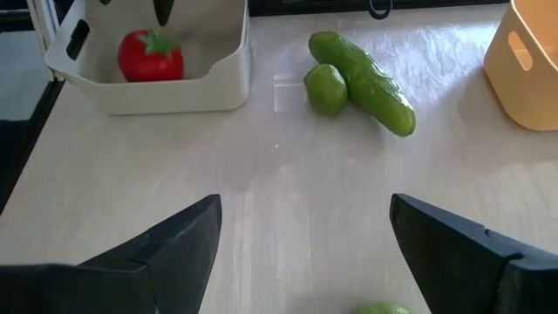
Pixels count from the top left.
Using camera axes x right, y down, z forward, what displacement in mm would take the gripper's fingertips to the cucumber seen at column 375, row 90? (83, -87, 180)
